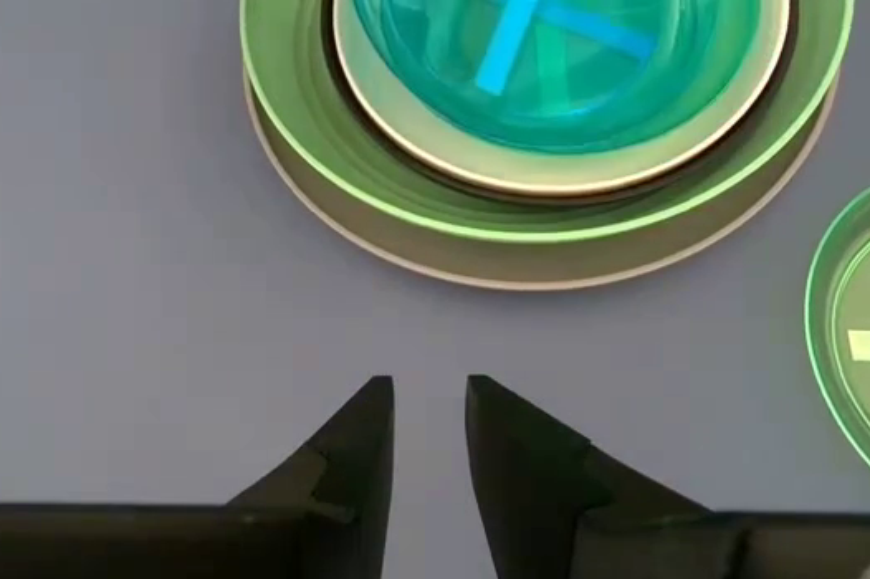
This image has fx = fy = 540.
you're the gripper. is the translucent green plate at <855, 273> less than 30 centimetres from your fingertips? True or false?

true

